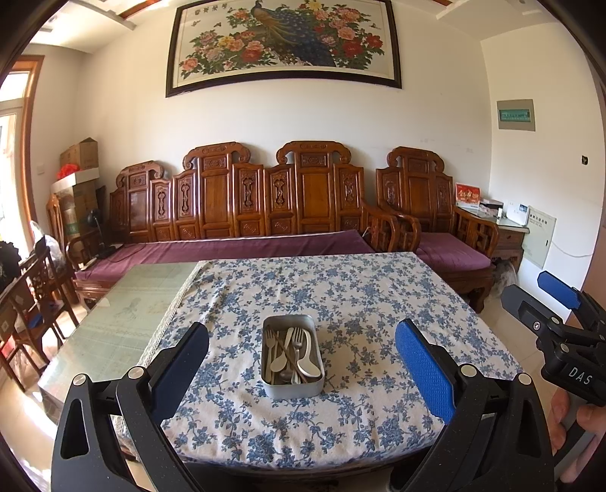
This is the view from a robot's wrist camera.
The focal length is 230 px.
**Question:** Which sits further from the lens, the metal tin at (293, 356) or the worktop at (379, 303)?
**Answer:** The worktop.

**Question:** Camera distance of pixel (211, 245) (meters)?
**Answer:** 1.44 m.

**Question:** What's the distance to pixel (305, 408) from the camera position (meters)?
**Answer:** 0.38 m.

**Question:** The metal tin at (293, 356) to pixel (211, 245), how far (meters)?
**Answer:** 1.14 m.

